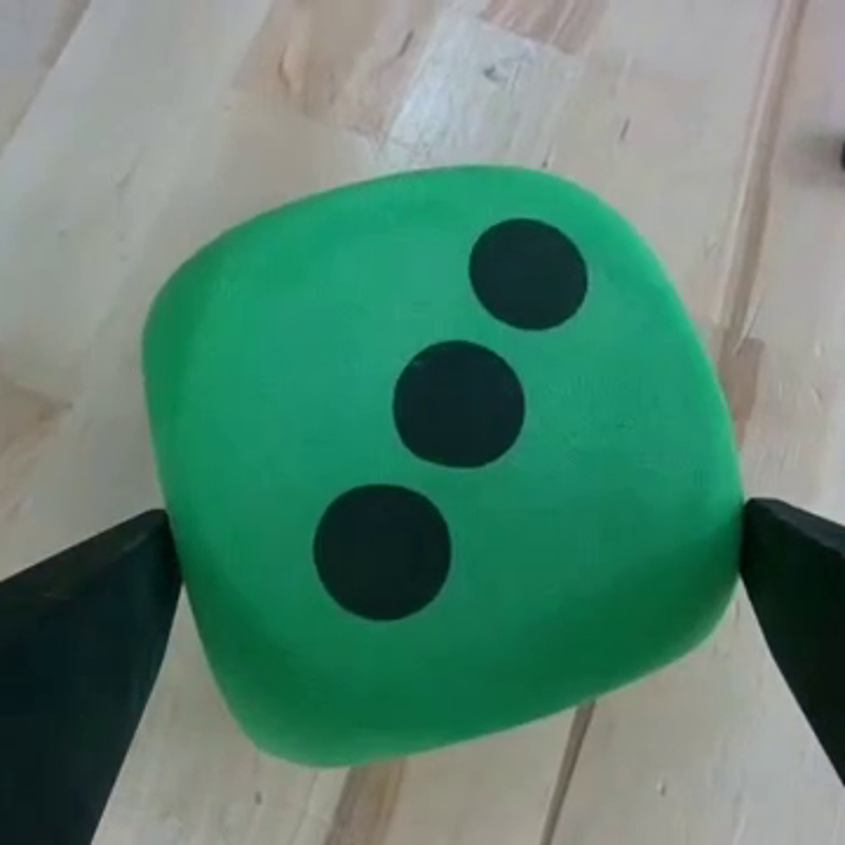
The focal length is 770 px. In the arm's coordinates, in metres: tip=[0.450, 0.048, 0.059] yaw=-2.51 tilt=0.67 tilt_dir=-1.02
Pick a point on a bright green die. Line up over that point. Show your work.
Bright green die: at (440, 414)
Spot straight below the gripper: (480, 548)
Offset right in the picture ≈ -0.007 m
Offset up in the picture ≈ 0.016 m
Picture right, in the arm's axes = (cos(yaw), sin(yaw)) = (cos(-2.51), sin(-2.51)) = (-0.807, -0.590)
Picture up, in the arm's axes = (-sin(yaw), cos(yaw)) = (0.590, -0.807)
Move = offset right · picture right + offset up · picture up = -0.007 · (-0.807, -0.590) + 0.016 · (0.590, -0.807) = (0.015, -0.009) m
New position = tip + move = (0.450, 0.048) + (0.015, -0.009) = (0.465, 0.039) m
Length of the move = √(0.015² + (-0.009)²) = 0.017 m
Lined up before moving (within 0.02 m)? 0.017 < 0.02, so yes
